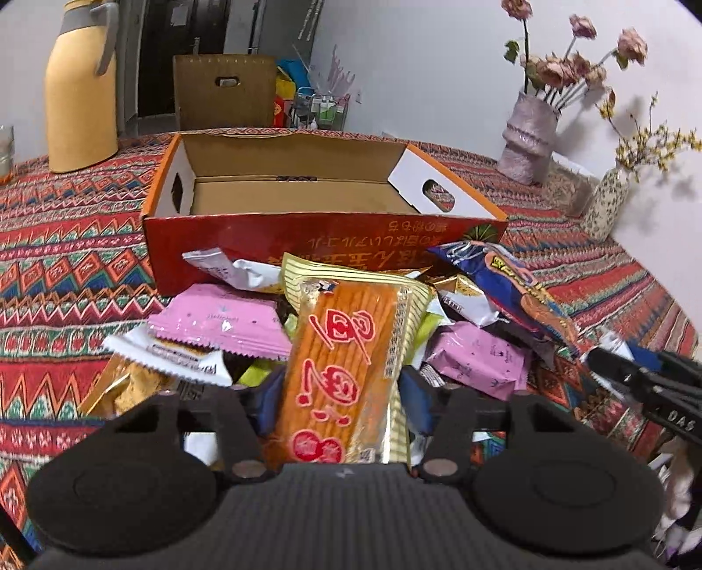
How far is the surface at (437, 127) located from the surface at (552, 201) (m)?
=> ~0.741 m
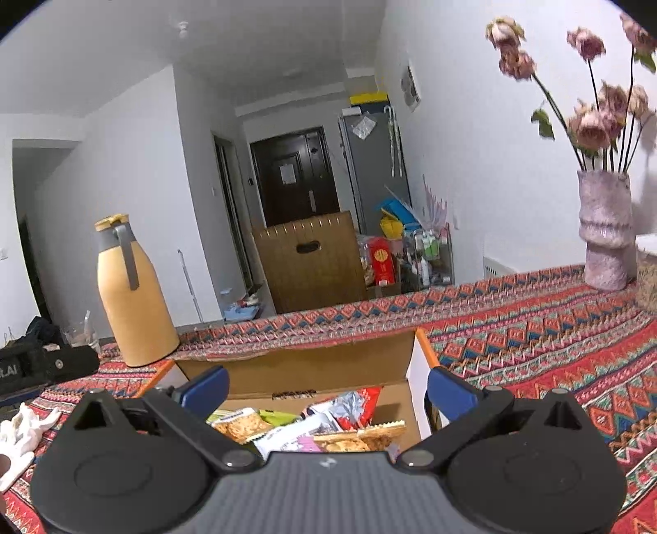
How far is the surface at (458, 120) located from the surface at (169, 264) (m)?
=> ~2.683 m
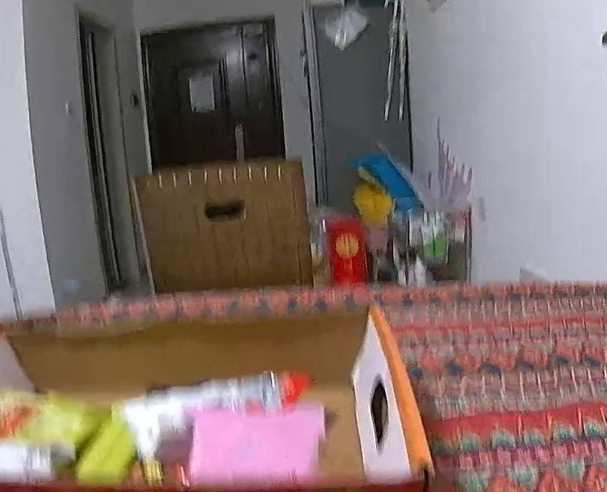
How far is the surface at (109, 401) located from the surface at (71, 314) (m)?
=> ~0.316 m
